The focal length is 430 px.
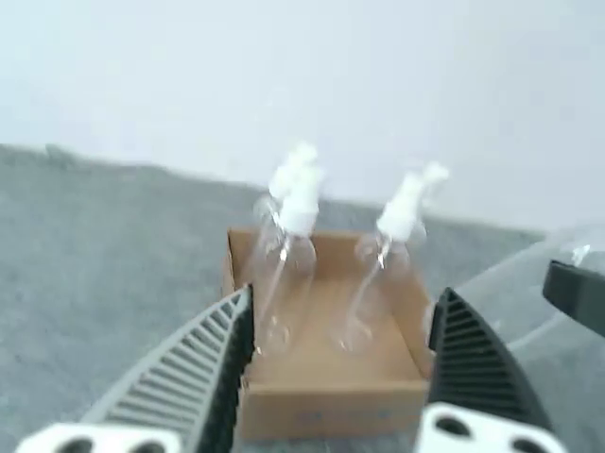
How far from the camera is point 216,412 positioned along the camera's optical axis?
0.280 feet

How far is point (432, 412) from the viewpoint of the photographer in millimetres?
77

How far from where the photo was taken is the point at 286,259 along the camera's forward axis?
0.278 meters

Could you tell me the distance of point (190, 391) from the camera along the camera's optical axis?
85 mm

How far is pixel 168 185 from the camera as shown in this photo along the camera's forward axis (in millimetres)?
476

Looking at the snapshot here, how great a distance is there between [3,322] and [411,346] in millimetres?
305

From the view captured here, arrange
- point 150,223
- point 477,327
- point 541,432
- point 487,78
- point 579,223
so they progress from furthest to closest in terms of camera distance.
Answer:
point 579,223 → point 487,78 → point 150,223 → point 477,327 → point 541,432

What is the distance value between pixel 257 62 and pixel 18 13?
226 millimetres

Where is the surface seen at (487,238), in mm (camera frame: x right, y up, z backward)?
(234, -14, -540)

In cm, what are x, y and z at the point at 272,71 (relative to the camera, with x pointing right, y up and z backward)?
(-3.0, 16.2, -44.3)

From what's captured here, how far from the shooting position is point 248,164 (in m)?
0.502

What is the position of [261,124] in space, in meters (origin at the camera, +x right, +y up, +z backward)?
(-0.045, 0.115, -0.474)

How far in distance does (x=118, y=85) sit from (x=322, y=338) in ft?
1.075

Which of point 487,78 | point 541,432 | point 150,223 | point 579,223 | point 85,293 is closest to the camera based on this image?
point 541,432

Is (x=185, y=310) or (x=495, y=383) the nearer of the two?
(x=495, y=383)

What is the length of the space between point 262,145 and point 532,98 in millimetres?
306

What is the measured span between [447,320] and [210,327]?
0.198ft

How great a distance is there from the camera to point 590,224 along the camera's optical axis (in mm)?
579

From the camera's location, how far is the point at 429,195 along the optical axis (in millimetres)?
304

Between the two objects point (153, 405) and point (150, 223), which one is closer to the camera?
point (153, 405)

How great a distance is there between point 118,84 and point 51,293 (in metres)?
0.228

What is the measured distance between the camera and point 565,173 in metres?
0.531

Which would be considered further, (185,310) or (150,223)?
(150,223)
